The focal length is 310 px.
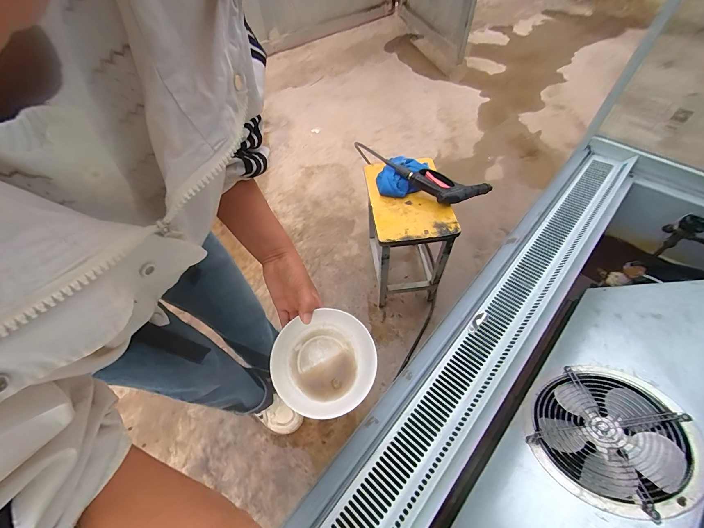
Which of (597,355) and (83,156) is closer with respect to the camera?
(83,156)

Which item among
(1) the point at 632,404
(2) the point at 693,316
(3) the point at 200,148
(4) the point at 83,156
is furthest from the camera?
(2) the point at 693,316

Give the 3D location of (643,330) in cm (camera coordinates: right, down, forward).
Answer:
(59.2, 13.6, 63.1)

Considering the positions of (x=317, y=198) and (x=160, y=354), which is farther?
(x=317, y=198)

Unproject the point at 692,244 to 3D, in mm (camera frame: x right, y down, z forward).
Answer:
(797, -47, 727)

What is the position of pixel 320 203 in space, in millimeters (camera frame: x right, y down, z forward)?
(-162, -314, 1596)

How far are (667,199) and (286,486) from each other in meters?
1.286

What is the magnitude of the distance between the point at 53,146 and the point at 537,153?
6.809ft

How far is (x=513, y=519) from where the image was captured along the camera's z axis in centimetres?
49.2

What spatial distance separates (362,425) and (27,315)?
48.5cm

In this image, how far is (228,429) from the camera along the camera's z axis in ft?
3.371

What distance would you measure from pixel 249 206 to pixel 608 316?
2.539 ft

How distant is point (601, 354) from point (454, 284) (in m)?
0.687

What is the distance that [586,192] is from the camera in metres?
0.774

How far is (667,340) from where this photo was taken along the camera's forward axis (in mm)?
606

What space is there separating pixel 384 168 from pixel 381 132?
1.003m

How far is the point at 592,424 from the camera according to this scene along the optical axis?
538mm

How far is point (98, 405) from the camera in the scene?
0.287 meters

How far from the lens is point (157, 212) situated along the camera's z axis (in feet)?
0.898

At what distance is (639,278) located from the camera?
749mm

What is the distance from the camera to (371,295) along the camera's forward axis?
127.2 centimetres

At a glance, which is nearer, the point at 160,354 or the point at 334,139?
the point at 160,354

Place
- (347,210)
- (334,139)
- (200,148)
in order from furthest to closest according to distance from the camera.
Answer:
(334,139) > (347,210) > (200,148)
